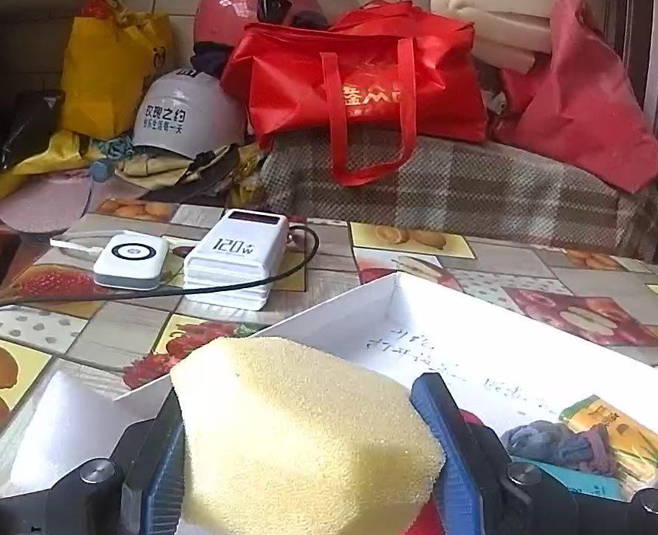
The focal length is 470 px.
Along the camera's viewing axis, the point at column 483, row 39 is 0.755 meters out.
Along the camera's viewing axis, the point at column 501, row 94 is 0.840 meters out.
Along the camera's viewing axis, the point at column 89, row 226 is 0.476 meters out.
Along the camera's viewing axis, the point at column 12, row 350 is 0.252 meters out.
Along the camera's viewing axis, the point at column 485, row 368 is 0.328 meters out.
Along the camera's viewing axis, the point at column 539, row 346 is 0.319 meters out.
